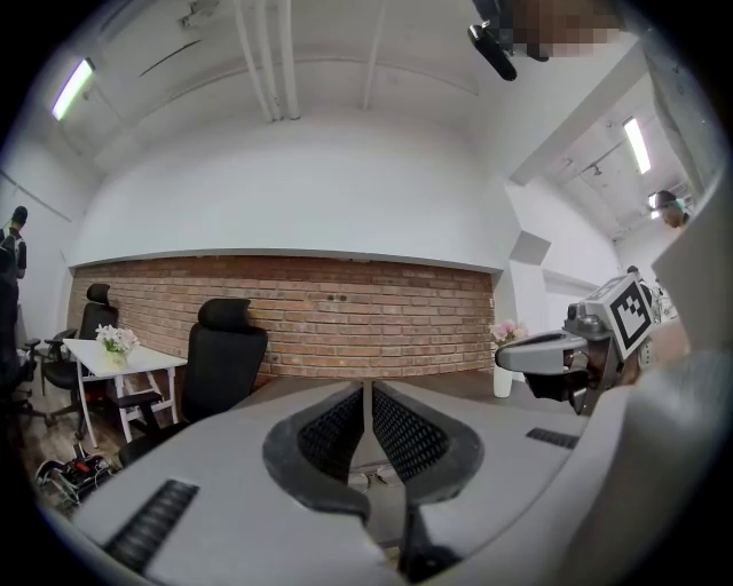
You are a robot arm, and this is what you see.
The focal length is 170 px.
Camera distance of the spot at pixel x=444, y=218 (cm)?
Roughly 105.2cm.
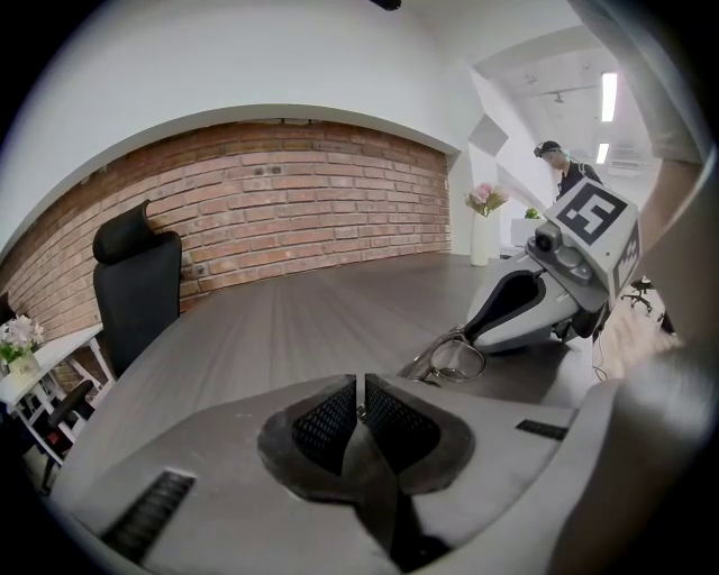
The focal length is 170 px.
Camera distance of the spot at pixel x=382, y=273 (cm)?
Roughly 55.5cm.
